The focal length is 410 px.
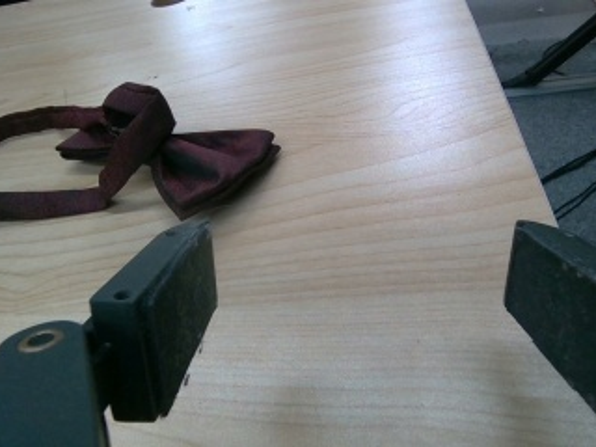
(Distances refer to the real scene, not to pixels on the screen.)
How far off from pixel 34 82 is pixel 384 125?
28.8cm

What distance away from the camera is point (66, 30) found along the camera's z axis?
0.385m

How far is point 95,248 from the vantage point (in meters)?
0.183

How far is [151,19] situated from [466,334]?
370 millimetres

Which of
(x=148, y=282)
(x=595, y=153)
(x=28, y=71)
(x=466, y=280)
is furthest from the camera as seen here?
(x=595, y=153)

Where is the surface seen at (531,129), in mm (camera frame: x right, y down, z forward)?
(684, -276, 1131)

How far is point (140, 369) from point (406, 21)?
0.854ft

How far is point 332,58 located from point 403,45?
0.043m

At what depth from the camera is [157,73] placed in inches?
11.39

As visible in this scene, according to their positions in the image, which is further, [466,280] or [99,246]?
[99,246]

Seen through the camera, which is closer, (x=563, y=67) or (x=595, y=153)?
(x=595, y=153)

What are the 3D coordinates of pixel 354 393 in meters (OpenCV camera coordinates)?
(0.016, 0.049, 0.114)

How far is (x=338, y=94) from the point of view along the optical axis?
0.714 ft

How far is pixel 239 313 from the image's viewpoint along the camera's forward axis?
142 mm

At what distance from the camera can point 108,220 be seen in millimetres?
193

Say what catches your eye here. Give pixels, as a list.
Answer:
- bow tie [168,153]

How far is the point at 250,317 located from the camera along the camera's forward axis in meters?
0.140

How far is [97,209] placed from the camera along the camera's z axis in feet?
0.658
